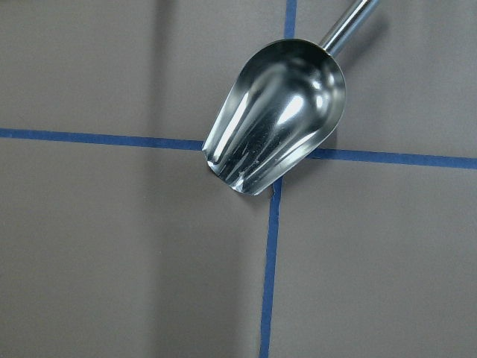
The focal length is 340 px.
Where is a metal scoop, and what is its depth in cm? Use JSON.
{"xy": [279, 112], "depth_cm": 31.4}
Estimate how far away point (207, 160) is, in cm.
33.2
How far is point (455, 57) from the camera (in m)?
0.32
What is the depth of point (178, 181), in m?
0.35
